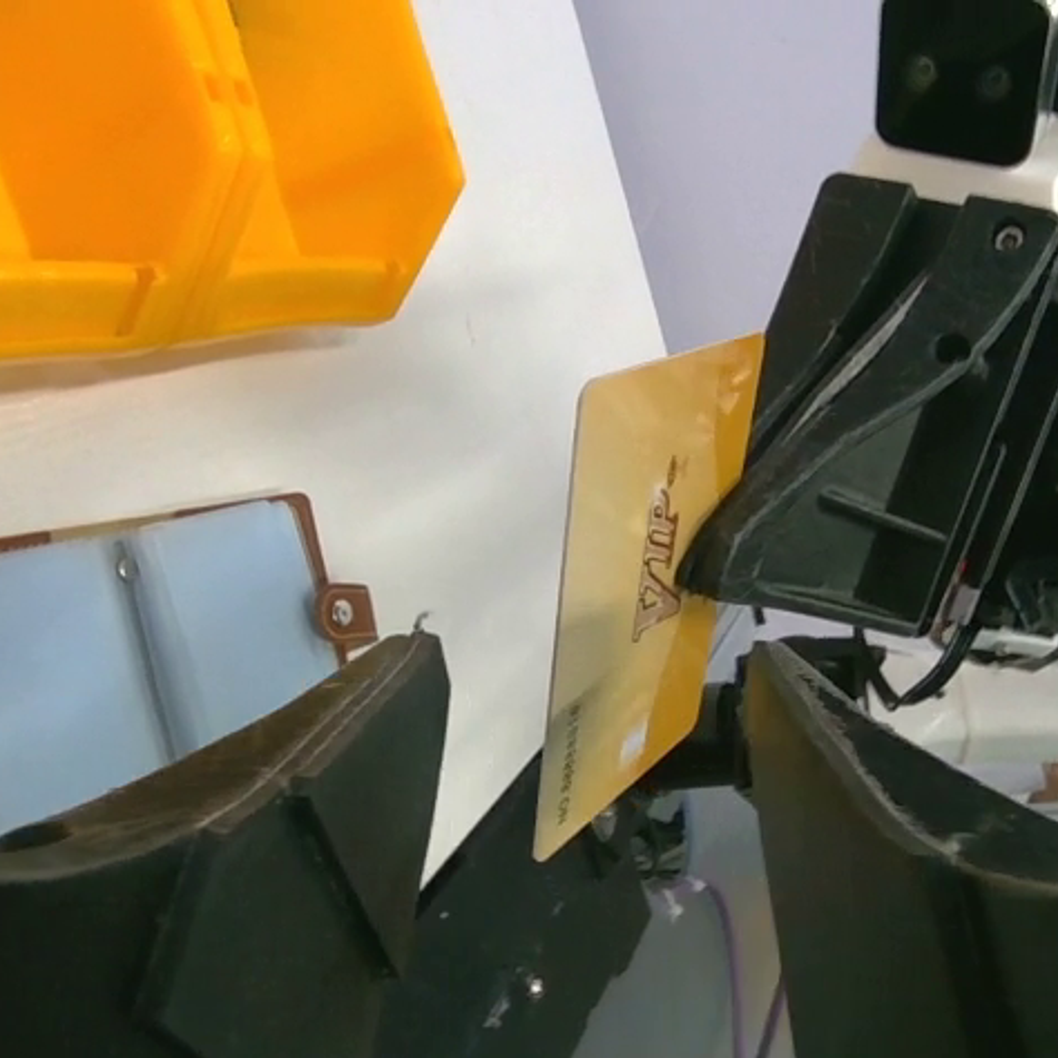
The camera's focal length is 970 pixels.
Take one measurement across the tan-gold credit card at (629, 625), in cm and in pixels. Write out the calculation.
Actual size: about 8.1 cm
Endpoints: (598, 811), (674, 358)
Apparent size = sqrt((674 - 598)^2 + (811 - 358)^2) = 459 px
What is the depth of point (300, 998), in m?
0.082
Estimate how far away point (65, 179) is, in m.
0.267
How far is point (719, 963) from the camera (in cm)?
66.0
